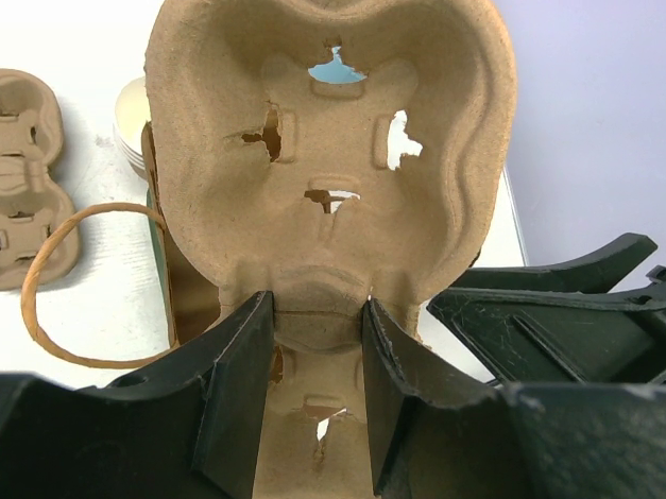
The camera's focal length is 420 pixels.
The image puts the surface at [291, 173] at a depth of 168mm.
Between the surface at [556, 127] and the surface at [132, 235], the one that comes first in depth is the surface at [132, 235].
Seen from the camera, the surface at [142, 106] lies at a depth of 390mm.
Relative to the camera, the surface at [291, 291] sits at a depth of 145mm.
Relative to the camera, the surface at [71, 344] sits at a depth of 448mm.
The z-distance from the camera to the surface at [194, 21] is 115mm.
